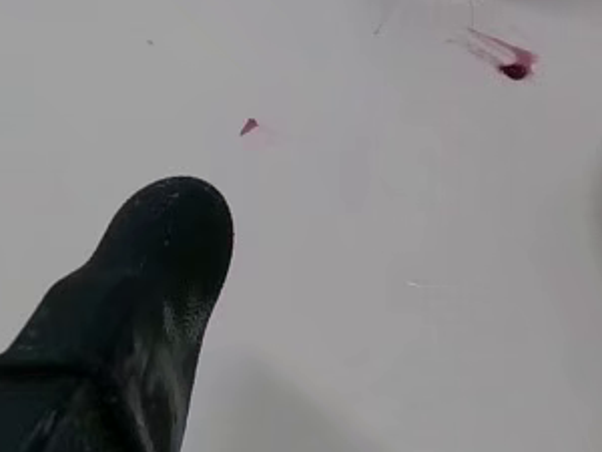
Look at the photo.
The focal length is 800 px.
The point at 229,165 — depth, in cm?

approximately 18.4 centimeters

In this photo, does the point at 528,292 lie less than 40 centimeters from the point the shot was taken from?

yes

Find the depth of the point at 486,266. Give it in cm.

approximately 16.3 centimeters

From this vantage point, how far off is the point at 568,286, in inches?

approximately 6.2 inches

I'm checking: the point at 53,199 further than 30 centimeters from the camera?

no

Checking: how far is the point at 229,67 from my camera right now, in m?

approximately 0.211 meters

